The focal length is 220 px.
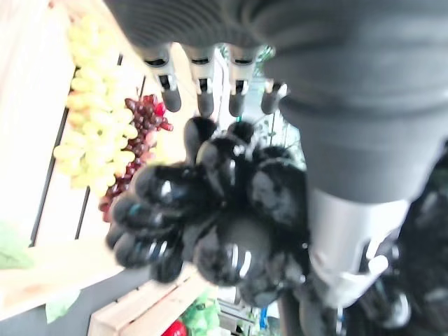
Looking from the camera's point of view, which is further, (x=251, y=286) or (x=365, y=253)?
(x=251, y=286)

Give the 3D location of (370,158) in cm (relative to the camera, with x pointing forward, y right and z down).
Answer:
(5.3, 3.4, -0.5)

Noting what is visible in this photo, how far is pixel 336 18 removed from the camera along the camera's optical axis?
42 mm

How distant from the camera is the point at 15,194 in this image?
11.85 inches

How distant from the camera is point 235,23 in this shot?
0.06 meters

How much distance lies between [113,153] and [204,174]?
330 millimetres

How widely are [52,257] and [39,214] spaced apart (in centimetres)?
7.7

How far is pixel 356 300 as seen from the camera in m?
0.11

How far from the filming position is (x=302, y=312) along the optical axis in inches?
4.58

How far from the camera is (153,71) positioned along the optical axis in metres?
0.13

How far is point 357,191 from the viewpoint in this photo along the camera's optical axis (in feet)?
0.19

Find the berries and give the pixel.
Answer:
[209, 210]

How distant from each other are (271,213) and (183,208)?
0.04 metres

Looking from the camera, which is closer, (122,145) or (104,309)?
(122,145)

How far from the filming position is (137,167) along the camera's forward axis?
16.02 inches

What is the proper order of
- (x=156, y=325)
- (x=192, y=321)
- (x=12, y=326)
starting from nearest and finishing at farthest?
(x=12, y=326)
(x=156, y=325)
(x=192, y=321)

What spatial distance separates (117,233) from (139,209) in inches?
0.91

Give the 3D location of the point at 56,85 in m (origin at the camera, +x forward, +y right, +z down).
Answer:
(0.336, -0.261, -0.142)
